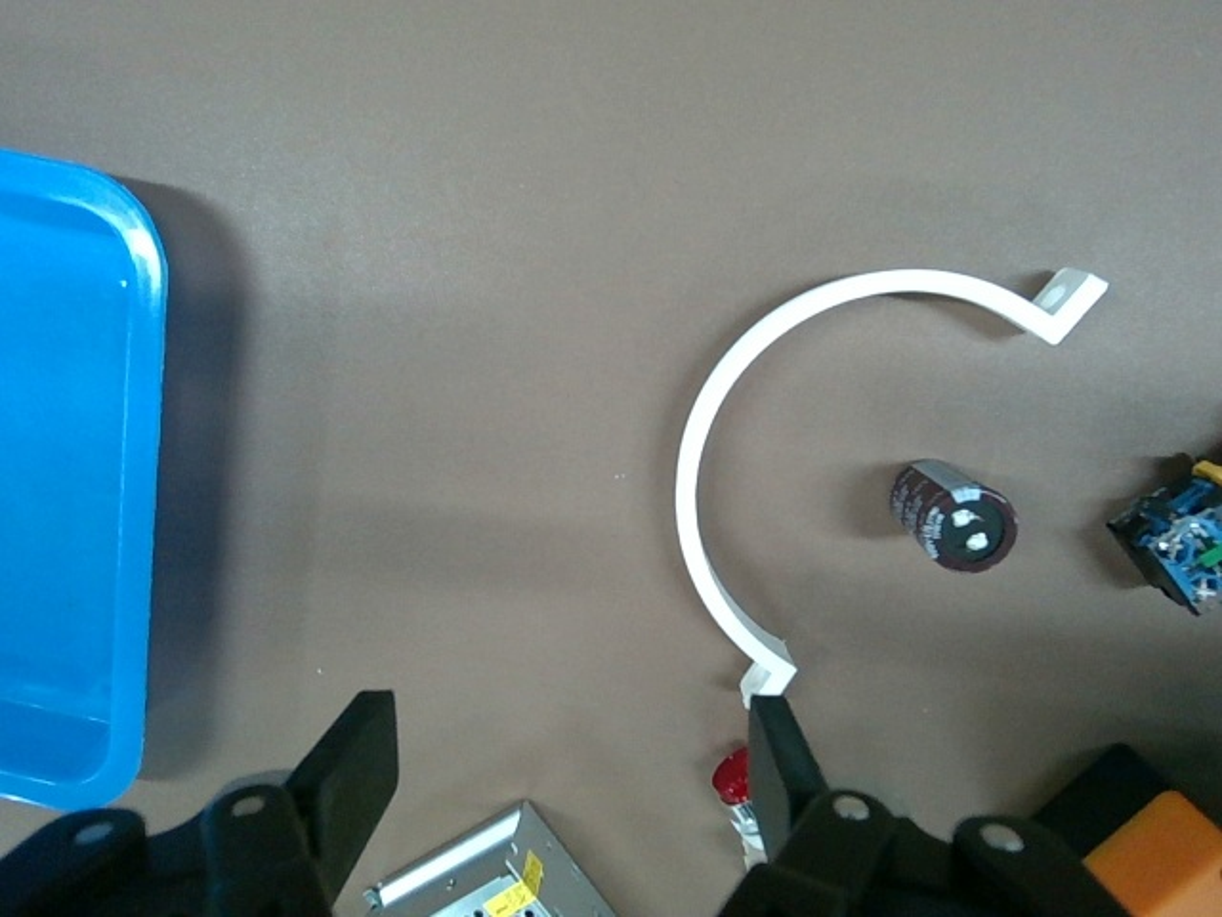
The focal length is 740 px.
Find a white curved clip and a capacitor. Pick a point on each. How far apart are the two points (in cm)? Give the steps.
White curved clip: pixel (1051, 316), depth ≈ 24.6 cm
Capacitor: pixel (961, 520), depth ≈ 24.2 cm
Offset in the image plane ≈ 7.5 cm
Depth offset = 24.6 - 24.2 = 0.4 cm
Distance = √(offset in the image plane² + depth offset²) = √(7.5² + 0.4²) = 7.5 cm
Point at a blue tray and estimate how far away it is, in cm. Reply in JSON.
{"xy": [83, 262], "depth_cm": 29.4}
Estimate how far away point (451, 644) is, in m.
0.316
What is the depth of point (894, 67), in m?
0.257
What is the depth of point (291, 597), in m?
0.317
